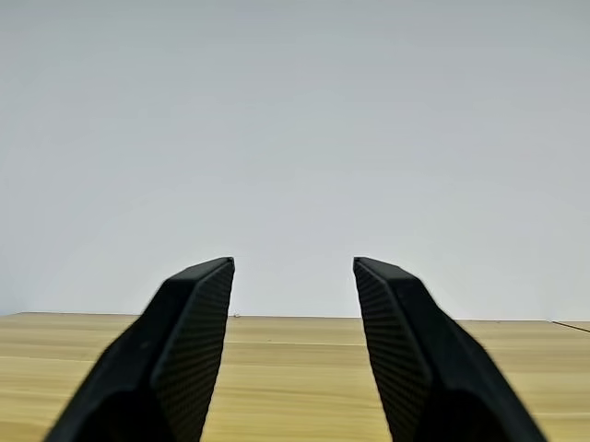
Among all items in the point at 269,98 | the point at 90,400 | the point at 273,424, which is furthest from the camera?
the point at 269,98

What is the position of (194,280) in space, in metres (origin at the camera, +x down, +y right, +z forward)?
(0.011, -0.026, 0.072)

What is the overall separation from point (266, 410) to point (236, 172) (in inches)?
19.80

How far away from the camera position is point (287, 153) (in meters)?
0.649

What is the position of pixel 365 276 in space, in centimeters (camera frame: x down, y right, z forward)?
(1.2, 2.2, 8.7)

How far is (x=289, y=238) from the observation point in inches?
26.67

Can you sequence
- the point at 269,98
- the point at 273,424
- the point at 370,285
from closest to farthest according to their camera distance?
the point at 370,285 < the point at 273,424 < the point at 269,98

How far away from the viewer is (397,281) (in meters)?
0.072

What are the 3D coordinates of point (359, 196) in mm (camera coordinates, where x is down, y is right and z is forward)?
(-95, 150, 651)

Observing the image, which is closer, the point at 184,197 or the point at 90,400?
the point at 90,400

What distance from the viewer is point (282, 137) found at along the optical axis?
0.645 metres

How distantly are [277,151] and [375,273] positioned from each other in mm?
612

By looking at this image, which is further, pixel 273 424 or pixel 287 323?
pixel 287 323

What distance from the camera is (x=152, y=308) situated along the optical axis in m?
0.065

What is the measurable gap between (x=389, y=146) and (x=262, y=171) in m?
0.296

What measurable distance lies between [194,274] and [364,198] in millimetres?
613

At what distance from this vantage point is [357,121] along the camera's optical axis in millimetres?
628

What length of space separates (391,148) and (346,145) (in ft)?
0.332

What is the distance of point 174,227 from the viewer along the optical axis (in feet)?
2.284

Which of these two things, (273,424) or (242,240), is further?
(242,240)

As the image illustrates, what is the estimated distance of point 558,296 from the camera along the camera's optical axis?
62.8 cm

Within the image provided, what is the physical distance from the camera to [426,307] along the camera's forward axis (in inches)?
2.55

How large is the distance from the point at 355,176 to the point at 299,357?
1.339ft
